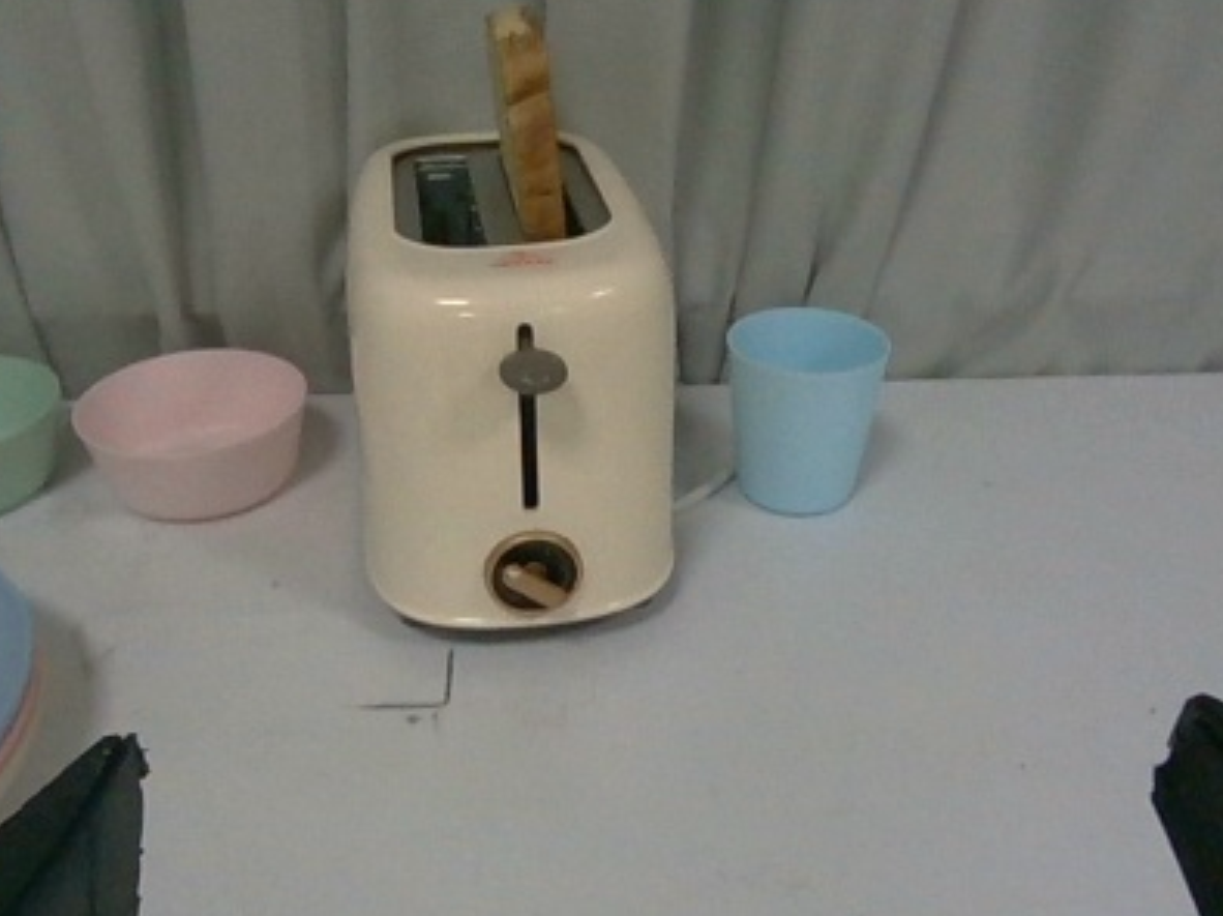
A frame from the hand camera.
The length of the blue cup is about 103 mm.
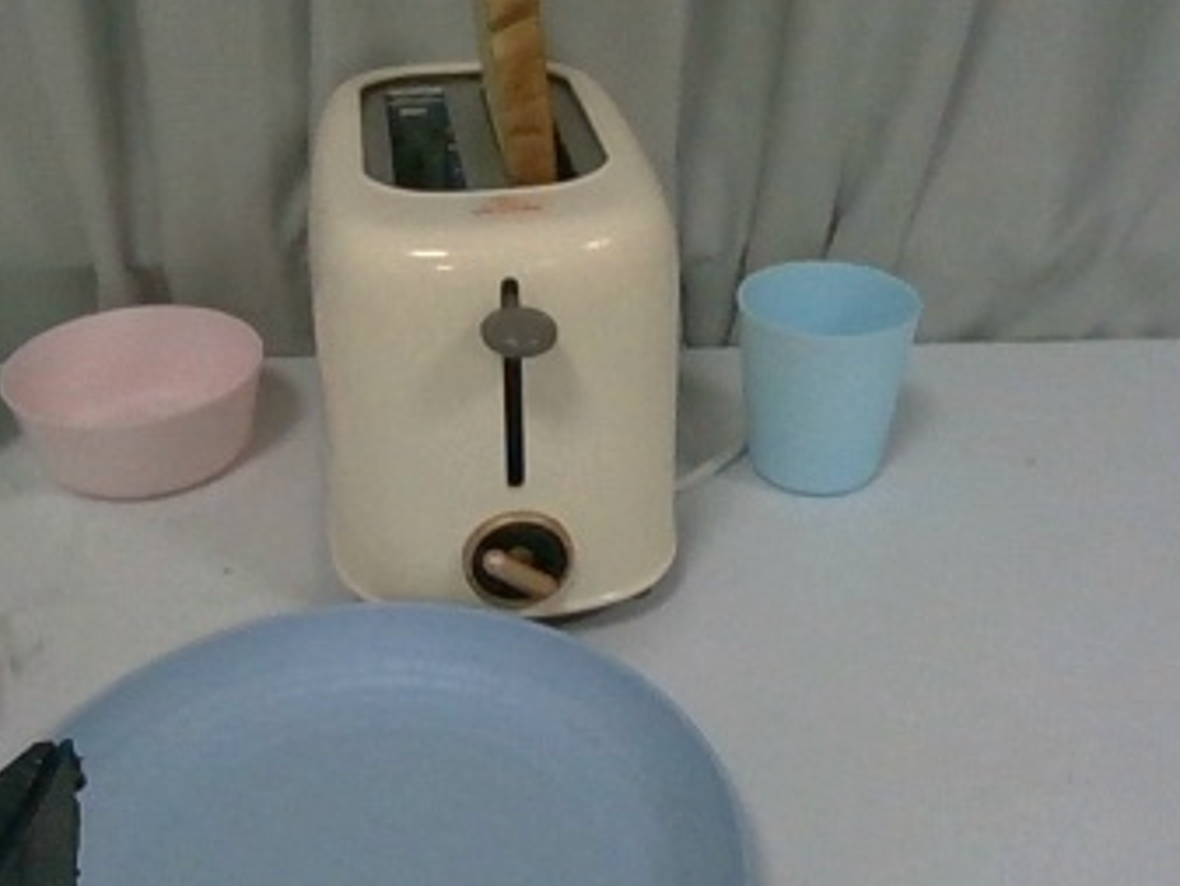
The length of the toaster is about 189 mm.
